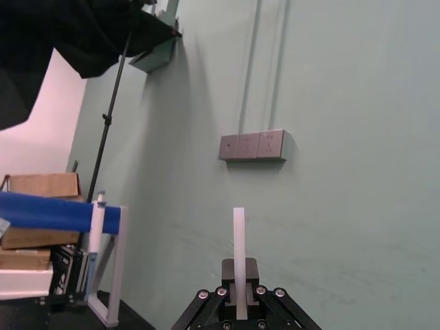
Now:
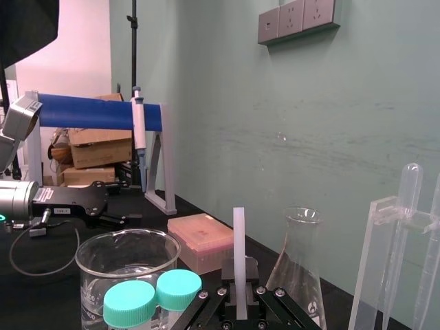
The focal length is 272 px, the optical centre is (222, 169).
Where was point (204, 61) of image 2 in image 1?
[168, 161]
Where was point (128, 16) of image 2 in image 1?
[103, 115]
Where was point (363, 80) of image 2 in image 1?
[304, 208]
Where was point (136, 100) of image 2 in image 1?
[99, 203]
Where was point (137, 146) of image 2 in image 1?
[89, 250]
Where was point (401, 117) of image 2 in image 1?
[335, 245]
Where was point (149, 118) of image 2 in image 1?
[108, 220]
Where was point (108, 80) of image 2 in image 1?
[66, 155]
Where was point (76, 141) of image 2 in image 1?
hidden
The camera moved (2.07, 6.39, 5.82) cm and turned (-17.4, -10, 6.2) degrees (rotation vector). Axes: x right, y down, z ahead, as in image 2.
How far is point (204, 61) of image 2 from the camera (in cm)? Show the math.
Same point in image 1: (168, 161)
Lens distortion: small
Without the rotation = (168, 161) rotated by (17.4, 10, -6.2) degrees = (210, 80)
Parallax in y = 80 − 61 = 19 px
Pixels from centre = 80 − 169 = -89 px
Depth = (focal length × move down − pixels from centre × move ahead) ÷ parallax = (272 × 6.39 − (-89) × 5.82) ÷ 19 = (1738.08 − (-517.98)) ÷ 19 = 2256.06 ÷ 19 = 118.7 cm
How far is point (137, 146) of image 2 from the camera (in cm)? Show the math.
Same point in image 1: (89, 250)
Lens distortion: small
Without the rotation = (89, 250) rotated by (17.4, 10, -6.2) degrees = (153, 173)
Parallax in y = 173 − 146 = 27 px
Pixels from centre = 173 − 169 = 4 px
Depth = (focal length × move down − pixels from centre × move ahead) ÷ parallax = (272 × 6.39 − 4 × 5.82) ÷ 27 = (1738.08 − 23.28) ÷ 27 = 1714.8 ÷ 27 = 63.5 cm
